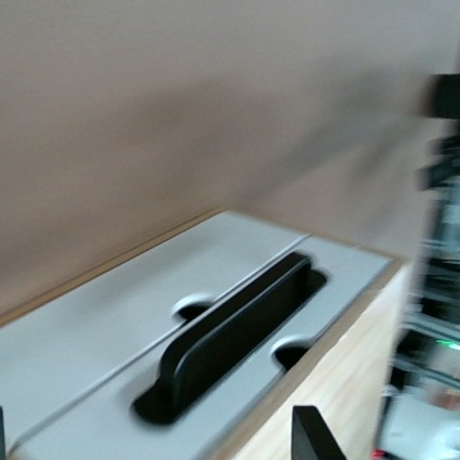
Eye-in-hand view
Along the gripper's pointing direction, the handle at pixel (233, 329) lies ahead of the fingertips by 14.2 centimetres.
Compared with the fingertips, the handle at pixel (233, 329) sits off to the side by 4.4 centimetres right.
